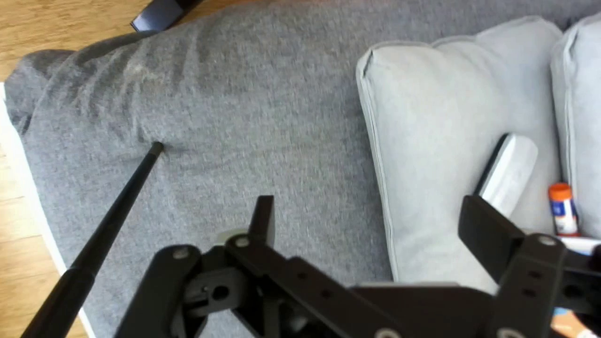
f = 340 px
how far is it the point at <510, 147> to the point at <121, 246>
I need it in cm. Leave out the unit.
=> 71.4
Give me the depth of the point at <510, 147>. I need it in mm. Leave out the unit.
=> 479
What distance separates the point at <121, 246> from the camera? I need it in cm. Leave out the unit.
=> 69.6
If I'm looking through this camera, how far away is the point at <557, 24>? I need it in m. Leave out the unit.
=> 0.608
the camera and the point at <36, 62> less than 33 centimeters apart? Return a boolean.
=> false
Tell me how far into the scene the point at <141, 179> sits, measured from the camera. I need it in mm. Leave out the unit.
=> 542
